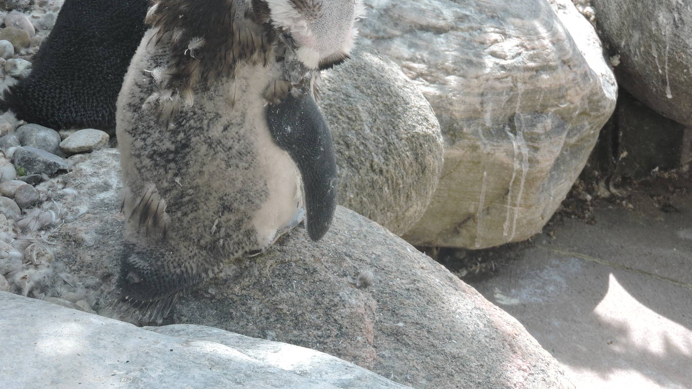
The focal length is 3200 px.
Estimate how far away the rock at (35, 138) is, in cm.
408.3
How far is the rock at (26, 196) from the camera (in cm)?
379.9
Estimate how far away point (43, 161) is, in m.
4.012
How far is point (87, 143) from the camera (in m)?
3.916
